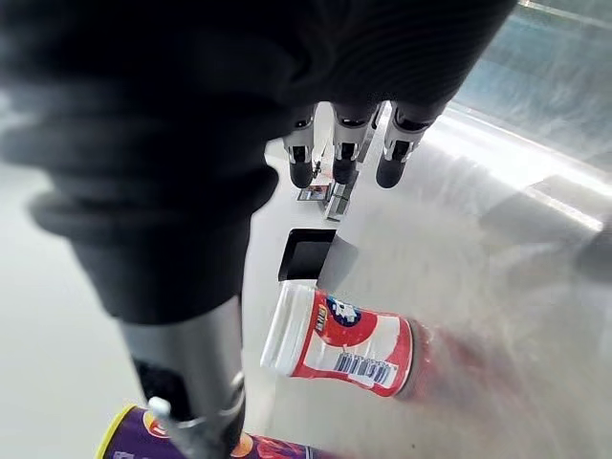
Q: Which is closest to the camera between the point at 258,164 and the gum tub at 343,345?
a. the point at 258,164
b. the gum tub at 343,345
A: a.
Q: Which is closest to the camera between the point at 423,431 and the point at 426,274?
a. the point at 426,274
b. the point at 423,431
A: b.
Q: Which is closest to the camera between the point at 432,73 and the point at 393,266?
a. the point at 393,266
b. the point at 432,73
A: b.
Q: Which is closest to the camera between the point at 474,322 and the point at 142,352?
a. the point at 142,352
b. the point at 474,322
A: a.
Q: The point at 393,266 to the gum tub at 343,345, how far?
a. 3 inches
b. 5 inches
A: b.
